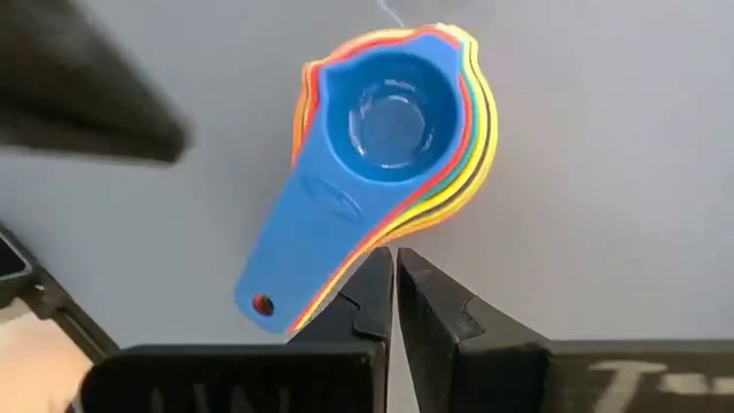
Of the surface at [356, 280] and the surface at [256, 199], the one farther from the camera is the surface at [256, 199].
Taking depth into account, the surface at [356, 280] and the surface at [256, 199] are 16 centimeters apart.
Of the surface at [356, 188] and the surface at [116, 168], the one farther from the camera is the surface at [116, 168].
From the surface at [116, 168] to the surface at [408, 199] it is 20 centimeters.
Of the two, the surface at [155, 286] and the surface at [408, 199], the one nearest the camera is the surface at [408, 199].
